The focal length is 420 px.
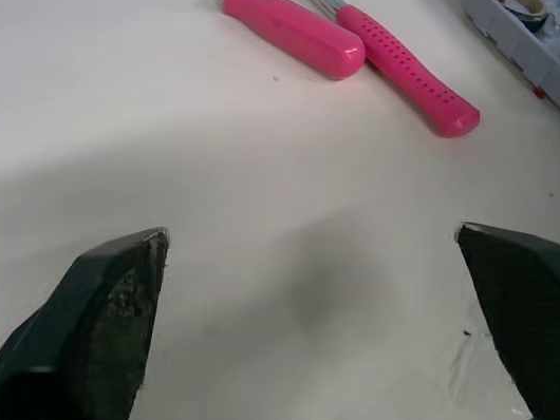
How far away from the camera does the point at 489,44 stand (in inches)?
9.66

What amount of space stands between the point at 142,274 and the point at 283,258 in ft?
0.216

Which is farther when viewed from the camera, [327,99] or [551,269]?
[327,99]

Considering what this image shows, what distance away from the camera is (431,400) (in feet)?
0.420

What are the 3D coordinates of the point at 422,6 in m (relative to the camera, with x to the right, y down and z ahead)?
(0.089, -0.127, 0.256)

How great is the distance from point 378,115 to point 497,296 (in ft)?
0.404

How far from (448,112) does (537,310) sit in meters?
0.137

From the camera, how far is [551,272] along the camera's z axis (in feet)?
0.227

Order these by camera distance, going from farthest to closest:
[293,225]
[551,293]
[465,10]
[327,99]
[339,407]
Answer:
[465,10] → [327,99] → [293,225] → [339,407] → [551,293]

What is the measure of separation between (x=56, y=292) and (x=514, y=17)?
26.8 centimetres

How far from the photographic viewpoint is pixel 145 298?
0.084 m

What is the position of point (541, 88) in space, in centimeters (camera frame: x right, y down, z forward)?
(14.2, -6.6, 22.4)

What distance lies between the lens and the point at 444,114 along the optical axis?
19.0 centimetres

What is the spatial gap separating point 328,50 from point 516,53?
117mm

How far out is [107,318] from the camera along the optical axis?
6.6cm

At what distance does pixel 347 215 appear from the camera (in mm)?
156

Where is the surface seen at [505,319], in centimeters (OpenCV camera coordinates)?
(4.4, 2.1, 8.2)

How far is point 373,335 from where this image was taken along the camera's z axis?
135 millimetres

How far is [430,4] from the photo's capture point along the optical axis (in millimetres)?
259

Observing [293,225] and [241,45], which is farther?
[241,45]

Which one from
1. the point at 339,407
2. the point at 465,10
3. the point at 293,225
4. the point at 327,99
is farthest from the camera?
the point at 465,10

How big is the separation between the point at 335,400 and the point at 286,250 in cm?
4.8

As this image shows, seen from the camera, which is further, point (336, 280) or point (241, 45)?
point (241, 45)
